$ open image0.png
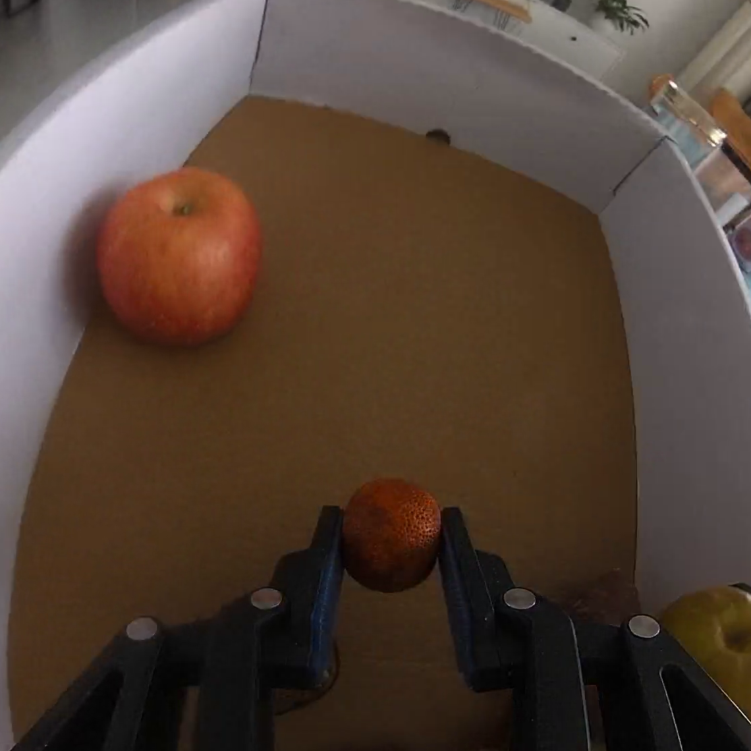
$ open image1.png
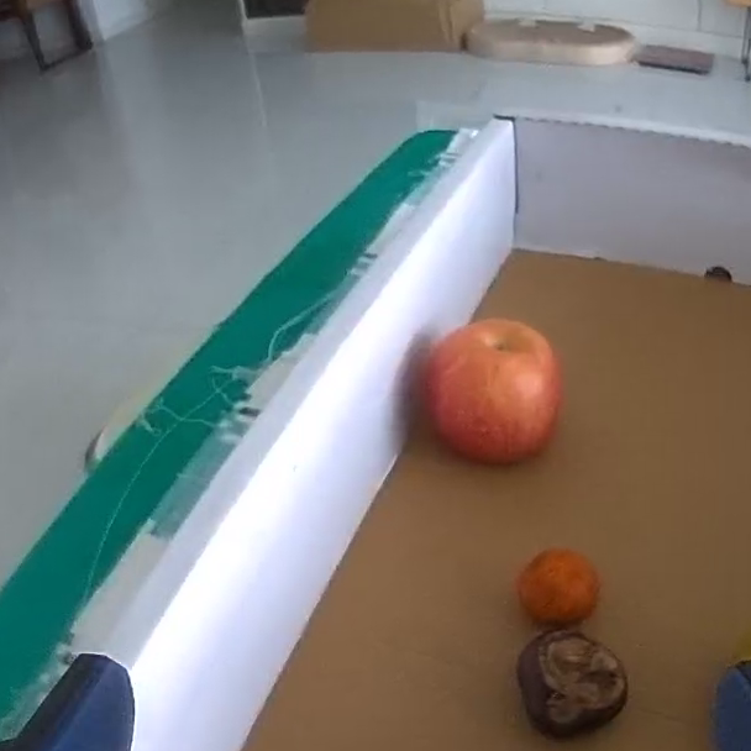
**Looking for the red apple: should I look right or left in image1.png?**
Right

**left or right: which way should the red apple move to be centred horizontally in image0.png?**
Right

